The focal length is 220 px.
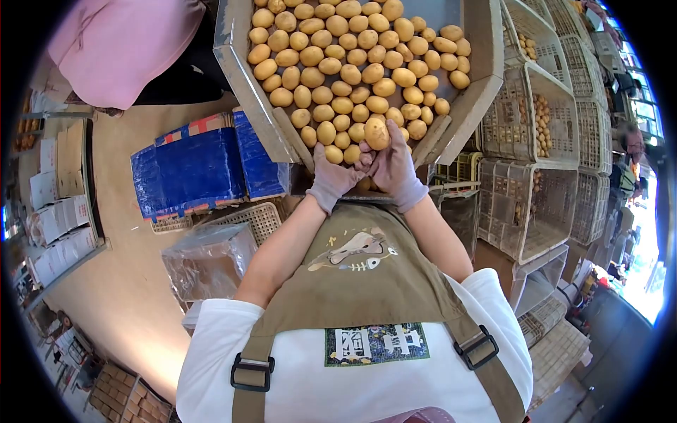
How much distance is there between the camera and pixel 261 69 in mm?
356

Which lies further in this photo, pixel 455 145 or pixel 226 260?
pixel 226 260

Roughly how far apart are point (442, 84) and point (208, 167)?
3.114 feet

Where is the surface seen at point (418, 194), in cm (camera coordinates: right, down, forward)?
(13.2, -2.9, 34.6)

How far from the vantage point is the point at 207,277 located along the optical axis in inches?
32.55

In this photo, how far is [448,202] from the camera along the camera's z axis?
84.8 cm

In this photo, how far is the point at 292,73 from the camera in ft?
1.213

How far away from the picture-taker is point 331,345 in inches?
7.05

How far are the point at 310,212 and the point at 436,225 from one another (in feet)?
0.739

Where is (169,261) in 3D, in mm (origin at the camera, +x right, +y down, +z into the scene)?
(-803, 236, 777)

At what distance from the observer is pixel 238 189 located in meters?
0.901

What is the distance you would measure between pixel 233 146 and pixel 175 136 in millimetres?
319

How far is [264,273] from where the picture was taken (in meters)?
0.330

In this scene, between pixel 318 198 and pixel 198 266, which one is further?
pixel 198 266

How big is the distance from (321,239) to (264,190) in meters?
0.534

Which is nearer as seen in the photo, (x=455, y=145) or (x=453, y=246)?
(x=453, y=246)

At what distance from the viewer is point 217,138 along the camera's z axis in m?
0.819

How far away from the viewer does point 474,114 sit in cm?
36.3

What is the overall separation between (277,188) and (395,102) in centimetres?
55.8

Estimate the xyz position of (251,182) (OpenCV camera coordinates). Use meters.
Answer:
(-0.361, -0.121, 0.839)

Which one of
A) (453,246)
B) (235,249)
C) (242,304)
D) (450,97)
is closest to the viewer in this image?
(242,304)

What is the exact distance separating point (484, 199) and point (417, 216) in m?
0.643

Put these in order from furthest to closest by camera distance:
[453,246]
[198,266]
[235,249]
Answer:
[198,266]
[235,249]
[453,246]
